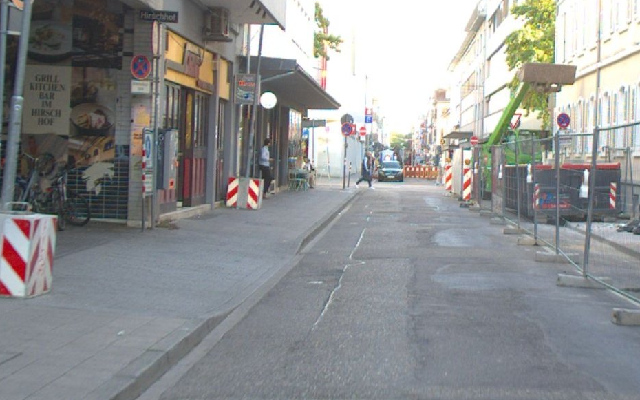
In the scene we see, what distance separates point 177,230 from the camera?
20227 mm

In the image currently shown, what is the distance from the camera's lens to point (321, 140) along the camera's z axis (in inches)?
3097

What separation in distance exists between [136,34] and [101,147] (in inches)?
82.3

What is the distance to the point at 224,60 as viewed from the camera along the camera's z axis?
2812 cm

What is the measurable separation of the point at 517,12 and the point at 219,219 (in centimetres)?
5065

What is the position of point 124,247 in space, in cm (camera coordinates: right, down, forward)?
(-285, 65, 1673)

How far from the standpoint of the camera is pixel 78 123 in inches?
814

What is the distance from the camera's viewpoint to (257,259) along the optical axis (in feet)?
56.5

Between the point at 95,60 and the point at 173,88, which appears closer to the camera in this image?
the point at 95,60

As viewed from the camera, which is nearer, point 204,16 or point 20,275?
point 20,275

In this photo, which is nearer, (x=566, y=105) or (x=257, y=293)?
(x=257, y=293)

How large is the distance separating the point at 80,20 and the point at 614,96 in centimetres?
2177

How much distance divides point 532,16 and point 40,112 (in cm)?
5370

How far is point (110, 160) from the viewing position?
20.7 meters

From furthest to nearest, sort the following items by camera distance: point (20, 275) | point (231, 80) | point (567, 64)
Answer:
point (567, 64)
point (231, 80)
point (20, 275)

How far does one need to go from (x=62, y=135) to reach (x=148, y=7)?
2782 mm

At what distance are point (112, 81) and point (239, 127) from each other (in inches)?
382

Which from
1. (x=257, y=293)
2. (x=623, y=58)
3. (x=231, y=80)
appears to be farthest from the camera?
(x=623, y=58)

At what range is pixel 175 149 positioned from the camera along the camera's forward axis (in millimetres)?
20540

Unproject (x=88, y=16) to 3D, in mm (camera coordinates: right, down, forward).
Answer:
(-4191, -3180, 20611)

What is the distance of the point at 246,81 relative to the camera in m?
29.6

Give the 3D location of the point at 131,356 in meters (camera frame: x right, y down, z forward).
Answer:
(-1.34, 1.06, 8.14)

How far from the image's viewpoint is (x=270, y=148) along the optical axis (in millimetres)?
35256
